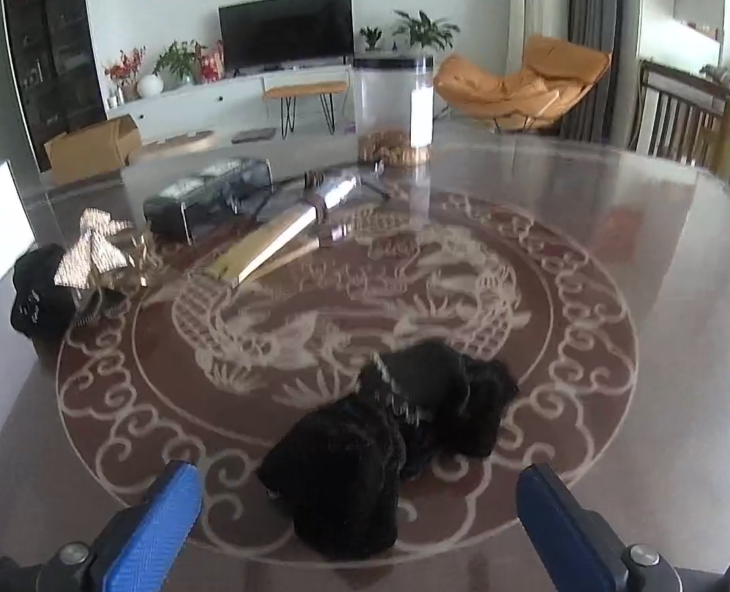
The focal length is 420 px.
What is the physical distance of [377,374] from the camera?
0.478 feet

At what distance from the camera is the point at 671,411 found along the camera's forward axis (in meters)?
0.163

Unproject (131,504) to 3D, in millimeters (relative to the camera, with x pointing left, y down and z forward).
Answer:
(96, 82, 136)

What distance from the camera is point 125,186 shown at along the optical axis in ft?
1.506

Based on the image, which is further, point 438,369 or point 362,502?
point 438,369

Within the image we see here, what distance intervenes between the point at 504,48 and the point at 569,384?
309.8cm

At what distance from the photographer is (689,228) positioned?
0.340 meters

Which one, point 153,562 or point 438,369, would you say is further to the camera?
point 438,369

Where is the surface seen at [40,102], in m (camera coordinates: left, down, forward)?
(2.579, -1.696, 2.360)

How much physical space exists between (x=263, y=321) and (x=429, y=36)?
290.1 centimetres

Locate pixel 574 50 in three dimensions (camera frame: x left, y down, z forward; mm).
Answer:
(-1120, -1369, 1769)

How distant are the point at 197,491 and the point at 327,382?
3.66 inches

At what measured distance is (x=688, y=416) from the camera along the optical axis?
0.160 m

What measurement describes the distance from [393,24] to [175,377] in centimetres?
297.7

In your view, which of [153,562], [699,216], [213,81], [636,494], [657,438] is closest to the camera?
[153,562]

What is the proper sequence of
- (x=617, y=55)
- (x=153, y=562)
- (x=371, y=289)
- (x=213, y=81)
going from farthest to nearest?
1. (x=213, y=81)
2. (x=617, y=55)
3. (x=371, y=289)
4. (x=153, y=562)

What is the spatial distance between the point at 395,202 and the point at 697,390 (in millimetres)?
269

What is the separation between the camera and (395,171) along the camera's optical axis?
417 millimetres

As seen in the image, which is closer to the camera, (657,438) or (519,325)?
(657,438)

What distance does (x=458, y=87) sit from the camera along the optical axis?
71.80 inches

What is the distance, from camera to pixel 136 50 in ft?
7.786

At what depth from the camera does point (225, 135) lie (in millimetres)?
2583

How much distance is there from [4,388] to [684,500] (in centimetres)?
37.7
